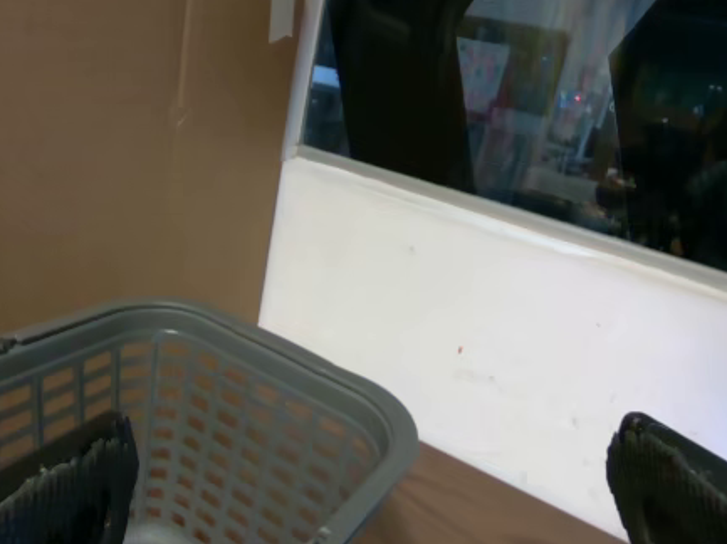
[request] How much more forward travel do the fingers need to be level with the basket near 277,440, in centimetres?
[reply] 28.4 cm.
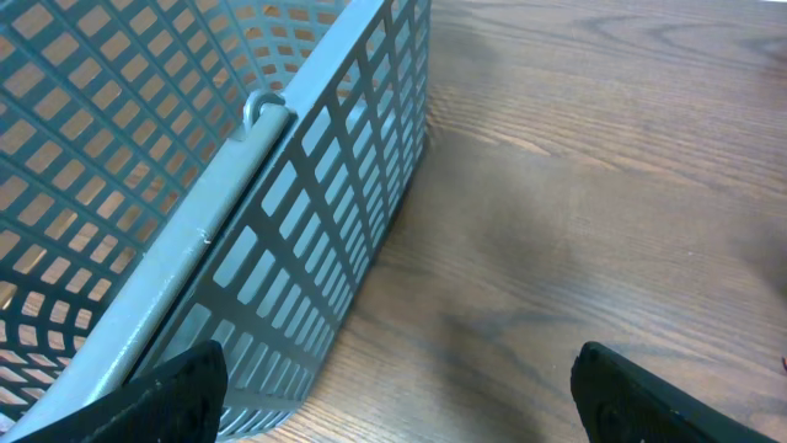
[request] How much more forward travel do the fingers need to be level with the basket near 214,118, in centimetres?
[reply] 38.3 cm.
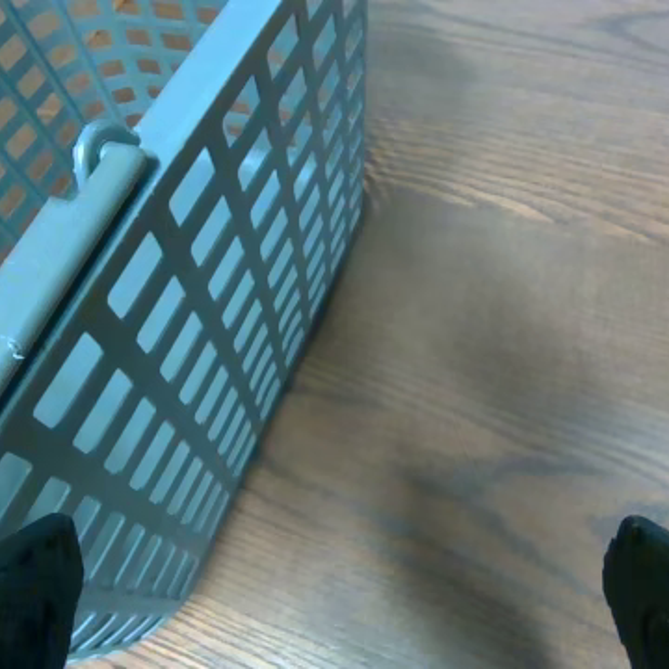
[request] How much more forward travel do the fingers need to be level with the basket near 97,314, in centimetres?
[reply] 5.7 cm.
